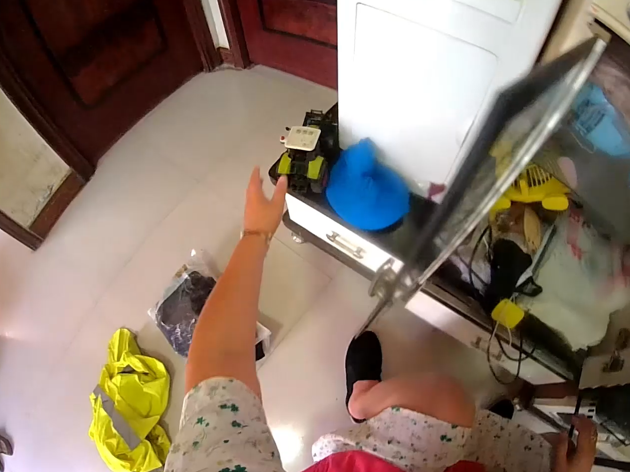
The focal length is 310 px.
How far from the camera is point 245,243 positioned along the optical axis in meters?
0.438

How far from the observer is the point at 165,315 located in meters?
0.741

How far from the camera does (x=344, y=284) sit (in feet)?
2.509

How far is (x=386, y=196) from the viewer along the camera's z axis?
57.0 cm

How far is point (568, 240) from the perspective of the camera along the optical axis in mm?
512

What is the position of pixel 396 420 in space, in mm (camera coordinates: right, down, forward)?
(104, 239, 336)

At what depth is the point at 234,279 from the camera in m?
0.384

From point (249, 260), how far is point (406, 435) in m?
0.312

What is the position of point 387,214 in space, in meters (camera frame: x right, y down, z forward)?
(0.137, -0.042, 0.573)

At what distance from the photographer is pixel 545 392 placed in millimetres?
527

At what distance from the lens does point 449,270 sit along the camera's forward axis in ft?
1.765

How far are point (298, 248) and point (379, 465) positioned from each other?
654mm

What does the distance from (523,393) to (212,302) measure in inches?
32.34

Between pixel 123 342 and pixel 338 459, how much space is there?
30.13 inches

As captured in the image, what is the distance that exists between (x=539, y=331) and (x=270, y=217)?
0.561 m

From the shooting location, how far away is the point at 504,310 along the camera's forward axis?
1.546 ft

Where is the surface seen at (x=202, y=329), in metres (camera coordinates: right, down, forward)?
(-0.128, 0.103, 0.319)
